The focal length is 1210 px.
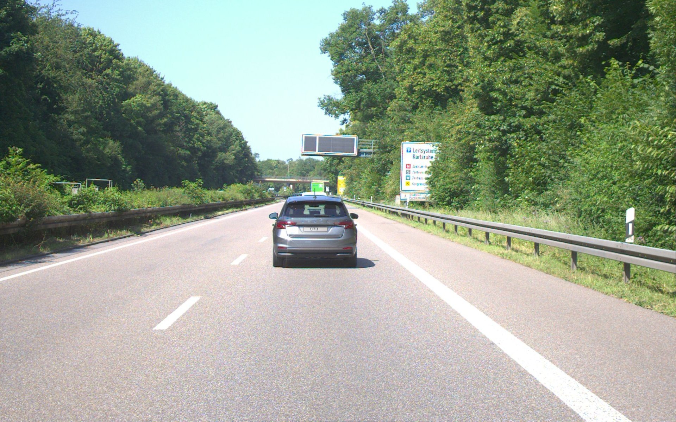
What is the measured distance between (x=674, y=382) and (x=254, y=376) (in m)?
3.49

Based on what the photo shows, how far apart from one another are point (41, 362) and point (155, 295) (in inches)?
269

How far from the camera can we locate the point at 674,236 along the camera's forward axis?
78.5 ft

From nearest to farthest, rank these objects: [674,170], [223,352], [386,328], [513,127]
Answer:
1. [223,352]
2. [386,328]
3. [674,170]
4. [513,127]

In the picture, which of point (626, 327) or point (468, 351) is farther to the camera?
point (626, 327)

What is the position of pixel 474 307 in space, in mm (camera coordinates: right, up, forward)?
(1885, -1364, 16454)

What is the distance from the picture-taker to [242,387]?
952cm

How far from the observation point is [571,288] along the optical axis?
65.2 ft

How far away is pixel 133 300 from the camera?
17029 millimetres

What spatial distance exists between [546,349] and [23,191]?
18.8m

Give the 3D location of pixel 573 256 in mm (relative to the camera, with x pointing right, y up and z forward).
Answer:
(5323, -1105, 27027)

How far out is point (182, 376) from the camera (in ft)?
33.0

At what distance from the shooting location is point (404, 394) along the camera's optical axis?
9.25 meters

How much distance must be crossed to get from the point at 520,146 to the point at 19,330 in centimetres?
3349

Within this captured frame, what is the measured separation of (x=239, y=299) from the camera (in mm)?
17202

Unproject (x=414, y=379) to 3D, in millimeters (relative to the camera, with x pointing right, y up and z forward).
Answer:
(647, -1421, 9943)

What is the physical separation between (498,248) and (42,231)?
12.3 metres

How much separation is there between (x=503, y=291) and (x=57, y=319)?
7601mm

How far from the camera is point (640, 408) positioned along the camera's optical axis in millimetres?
8758

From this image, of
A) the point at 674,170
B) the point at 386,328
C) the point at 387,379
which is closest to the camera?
the point at 387,379

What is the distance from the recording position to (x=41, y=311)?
15.3 meters

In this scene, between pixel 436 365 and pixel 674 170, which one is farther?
pixel 674 170

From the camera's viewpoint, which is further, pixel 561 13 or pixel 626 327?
pixel 561 13
